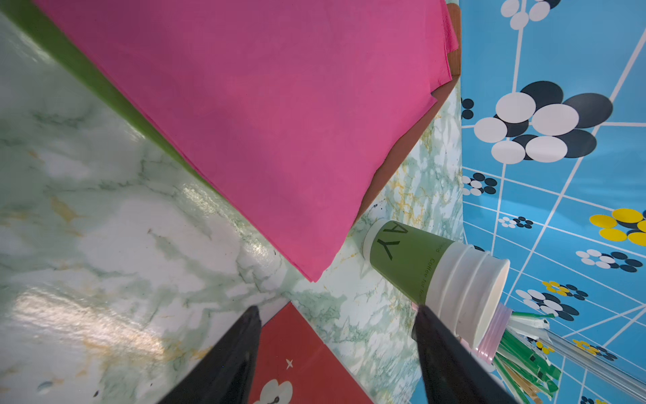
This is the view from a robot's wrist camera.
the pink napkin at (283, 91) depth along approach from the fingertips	55 mm.
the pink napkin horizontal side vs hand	Left.
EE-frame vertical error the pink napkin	Up 78 mm.
